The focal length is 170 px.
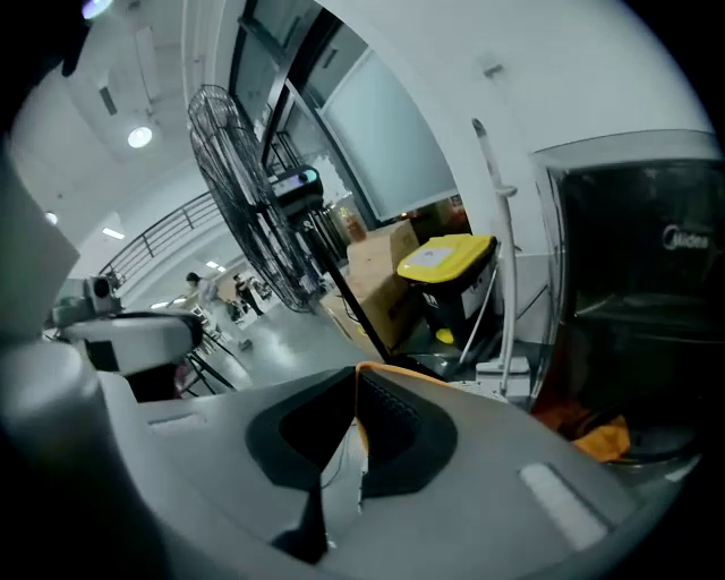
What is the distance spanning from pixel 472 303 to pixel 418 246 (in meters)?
0.61

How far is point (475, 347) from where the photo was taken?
0.77 metres

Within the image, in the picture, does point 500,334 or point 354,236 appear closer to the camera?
point 500,334

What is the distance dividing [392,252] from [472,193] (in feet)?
1.80

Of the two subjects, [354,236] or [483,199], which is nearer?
[483,199]

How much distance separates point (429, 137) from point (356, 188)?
0.77m

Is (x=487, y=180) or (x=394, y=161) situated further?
(x=394, y=161)

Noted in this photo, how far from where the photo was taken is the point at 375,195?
1440 millimetres

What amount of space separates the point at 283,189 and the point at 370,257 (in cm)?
80.1

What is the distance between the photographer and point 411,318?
1.14m

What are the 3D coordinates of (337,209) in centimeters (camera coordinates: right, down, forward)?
(-25.2, -88.3, 186.1)

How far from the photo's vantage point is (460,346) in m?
0.81

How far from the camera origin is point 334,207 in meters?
1.88

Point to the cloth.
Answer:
[358,404]

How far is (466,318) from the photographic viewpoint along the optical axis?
2.346ft

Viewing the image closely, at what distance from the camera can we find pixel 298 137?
1.55m

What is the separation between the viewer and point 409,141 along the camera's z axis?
94.2 cm

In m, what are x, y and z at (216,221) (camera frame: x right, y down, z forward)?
(-3.525, -1.608, 3.405)
